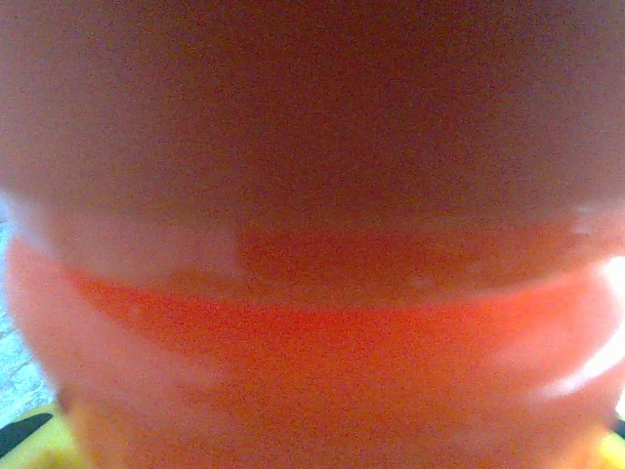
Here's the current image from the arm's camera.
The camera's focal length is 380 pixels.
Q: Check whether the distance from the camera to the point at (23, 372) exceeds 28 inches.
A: No
